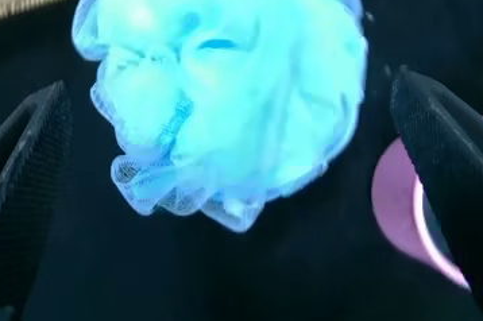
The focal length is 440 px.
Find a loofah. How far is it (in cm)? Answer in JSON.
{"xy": [231, 66], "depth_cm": 17.0}
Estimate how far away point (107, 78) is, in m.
0.188
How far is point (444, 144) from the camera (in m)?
0.098
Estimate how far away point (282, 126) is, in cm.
17.6
